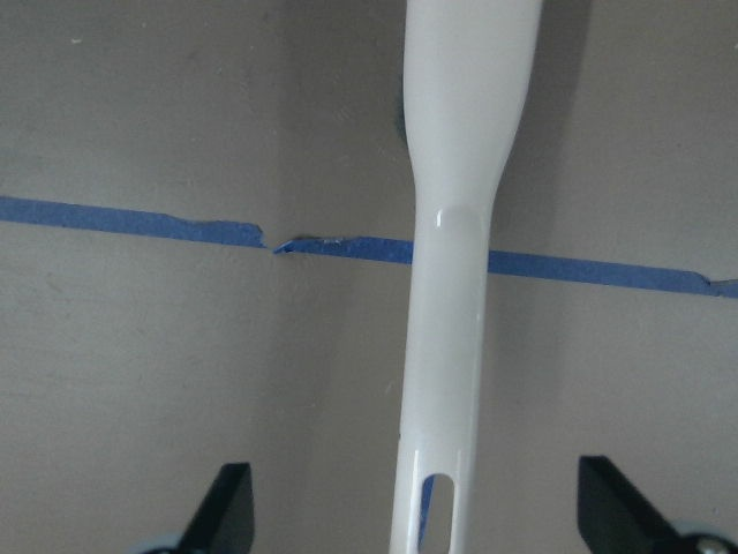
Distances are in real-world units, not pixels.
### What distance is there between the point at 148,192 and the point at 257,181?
~4.4 cm

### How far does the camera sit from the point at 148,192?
~21.5 cm

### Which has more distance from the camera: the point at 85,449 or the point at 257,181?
The point at 85,449

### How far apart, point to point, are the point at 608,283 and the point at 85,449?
~24.9 cm

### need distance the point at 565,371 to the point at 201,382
~16.4 cm

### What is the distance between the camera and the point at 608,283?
~23.0 cm

